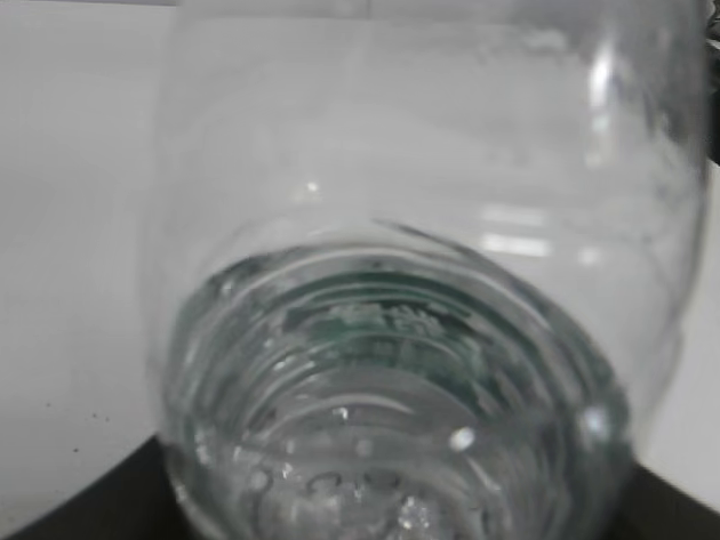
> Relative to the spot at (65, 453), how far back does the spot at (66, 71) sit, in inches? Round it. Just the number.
9
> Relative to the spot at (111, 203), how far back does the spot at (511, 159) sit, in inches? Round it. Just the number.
2
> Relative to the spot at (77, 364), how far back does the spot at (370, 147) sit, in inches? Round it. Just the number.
5
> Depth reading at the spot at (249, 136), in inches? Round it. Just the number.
13
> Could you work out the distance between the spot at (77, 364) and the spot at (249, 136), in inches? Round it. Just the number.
7
